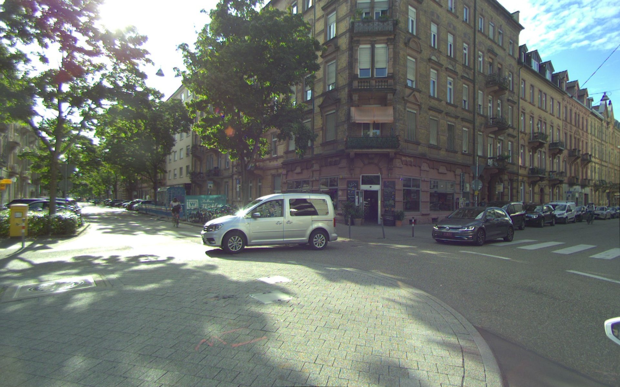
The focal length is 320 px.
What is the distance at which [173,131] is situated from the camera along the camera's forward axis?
46854 mm

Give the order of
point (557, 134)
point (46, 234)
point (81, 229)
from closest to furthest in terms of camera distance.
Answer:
point (46, 234)
point (81, 229)
point (557, 134)

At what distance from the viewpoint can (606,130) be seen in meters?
59.7

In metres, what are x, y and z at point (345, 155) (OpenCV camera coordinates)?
(2.14, -2.53, 20.51)

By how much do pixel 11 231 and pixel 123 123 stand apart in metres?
6.69

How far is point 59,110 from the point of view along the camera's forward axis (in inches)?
571

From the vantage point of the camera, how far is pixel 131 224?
737 inches

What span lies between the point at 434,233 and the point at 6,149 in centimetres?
4887

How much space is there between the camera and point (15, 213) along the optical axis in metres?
12.6

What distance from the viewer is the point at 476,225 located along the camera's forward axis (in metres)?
11.8

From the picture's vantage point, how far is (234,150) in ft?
67.0

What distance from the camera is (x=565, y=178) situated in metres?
43.1

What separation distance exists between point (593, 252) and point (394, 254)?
22.2 ft

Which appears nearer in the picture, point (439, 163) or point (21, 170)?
point (439, 163)

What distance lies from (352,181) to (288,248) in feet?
37.4

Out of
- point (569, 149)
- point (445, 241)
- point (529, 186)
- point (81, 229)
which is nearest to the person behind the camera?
point (445, 241)

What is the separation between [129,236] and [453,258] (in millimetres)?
11852

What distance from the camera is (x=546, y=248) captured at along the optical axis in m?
10.6

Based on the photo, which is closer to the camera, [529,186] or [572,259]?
[572,259]

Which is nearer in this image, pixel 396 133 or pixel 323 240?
pixel 323 240

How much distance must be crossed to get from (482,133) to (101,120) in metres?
28.3

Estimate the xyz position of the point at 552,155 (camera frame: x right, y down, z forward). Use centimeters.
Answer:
(2848, -459, 3779)

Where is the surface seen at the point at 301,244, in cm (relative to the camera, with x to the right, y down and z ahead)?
(-38, 159, 1068)
